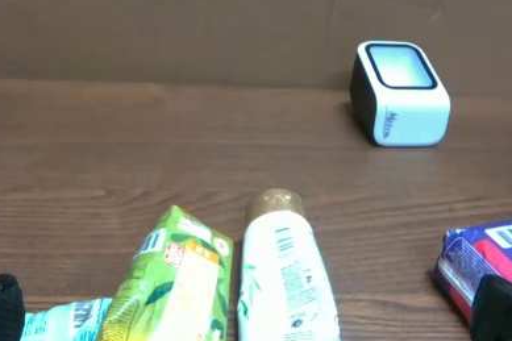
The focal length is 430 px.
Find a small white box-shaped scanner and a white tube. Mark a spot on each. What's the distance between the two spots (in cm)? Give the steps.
Small white box-shaped scanner: pixel (398, 92), depth ≈ 47.9 cm
White tube: pixel (288, 332), depth ≈ 23.6 cm
Difference across the image ≈ 22.3 cm
Depth difference = 47.9 - 23.6 = 24.3 cm
Straight-line distance = √(difference across the image² + depth difference²) = √(22.3² + 24.3²) = 33.0 cm
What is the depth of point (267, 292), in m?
0.262
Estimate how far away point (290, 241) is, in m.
0.282
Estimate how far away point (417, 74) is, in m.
0.505
